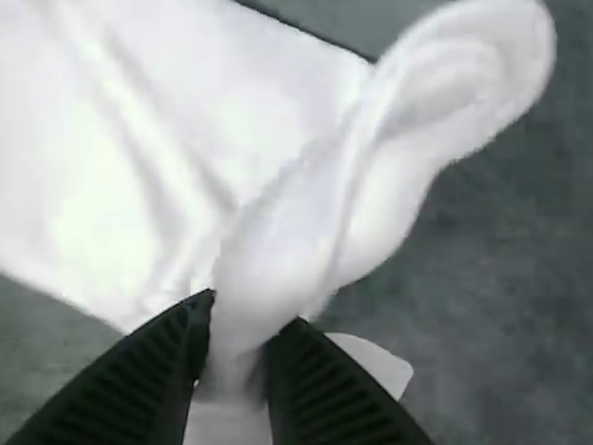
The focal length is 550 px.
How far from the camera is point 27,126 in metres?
0.198

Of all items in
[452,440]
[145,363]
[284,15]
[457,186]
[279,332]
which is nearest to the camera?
[145,363]

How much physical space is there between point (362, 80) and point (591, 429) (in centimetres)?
18.5

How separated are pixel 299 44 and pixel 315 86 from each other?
0.016 meters

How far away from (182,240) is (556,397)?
0.573 ft

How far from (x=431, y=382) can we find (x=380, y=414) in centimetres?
15.9

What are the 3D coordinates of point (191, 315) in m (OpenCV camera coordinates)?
(-0.023, 0.020, 0.120)

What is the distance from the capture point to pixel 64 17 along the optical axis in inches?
7.45

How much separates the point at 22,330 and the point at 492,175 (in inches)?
7.70

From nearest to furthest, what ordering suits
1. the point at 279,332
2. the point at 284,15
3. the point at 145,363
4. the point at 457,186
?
the point at 145,363
the point at 279,332
the point at 284,15
the point at 457,186

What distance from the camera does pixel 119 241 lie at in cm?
21.3

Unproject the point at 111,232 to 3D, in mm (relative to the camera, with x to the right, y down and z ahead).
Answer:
(-72, 4, 212)

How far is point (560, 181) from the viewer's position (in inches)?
8.66

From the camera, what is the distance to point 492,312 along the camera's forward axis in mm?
234

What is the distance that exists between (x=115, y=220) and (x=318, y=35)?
103 millimetres

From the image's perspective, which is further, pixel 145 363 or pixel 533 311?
pixel 533 311

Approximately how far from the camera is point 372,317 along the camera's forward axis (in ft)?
0.753

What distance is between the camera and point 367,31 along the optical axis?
199 mm

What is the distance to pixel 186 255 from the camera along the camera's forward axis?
0.216 metres

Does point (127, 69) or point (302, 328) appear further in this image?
point (127, 69)

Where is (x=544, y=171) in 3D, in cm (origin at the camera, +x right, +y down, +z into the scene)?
(9.5, -2.0, 21.8)

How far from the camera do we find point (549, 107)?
0.211 meters

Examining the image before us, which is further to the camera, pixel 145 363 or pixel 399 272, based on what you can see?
pixel 399 272
